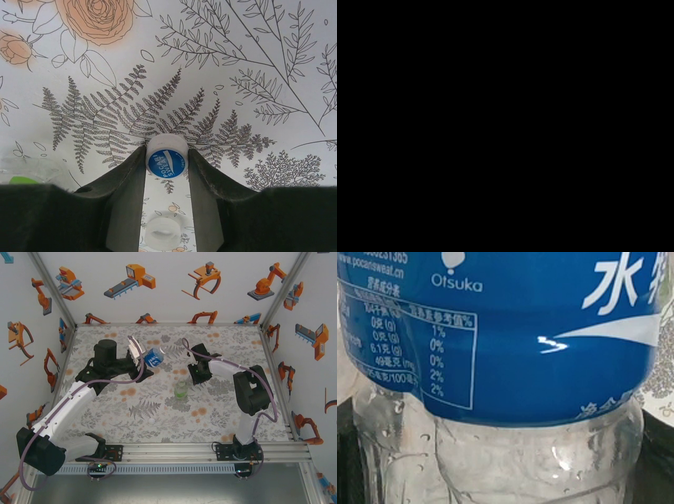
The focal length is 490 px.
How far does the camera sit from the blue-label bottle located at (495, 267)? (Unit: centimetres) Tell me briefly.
Approximately 6.4cm.
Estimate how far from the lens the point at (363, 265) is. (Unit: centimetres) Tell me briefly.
7.6cm.
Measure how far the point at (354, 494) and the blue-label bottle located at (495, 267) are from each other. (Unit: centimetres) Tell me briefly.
About 6.5cm apart.
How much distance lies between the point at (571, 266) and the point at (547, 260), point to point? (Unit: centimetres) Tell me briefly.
About 0.4cm.
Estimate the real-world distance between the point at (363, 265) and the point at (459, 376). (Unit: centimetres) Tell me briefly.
Around 2.4cm, point to point.
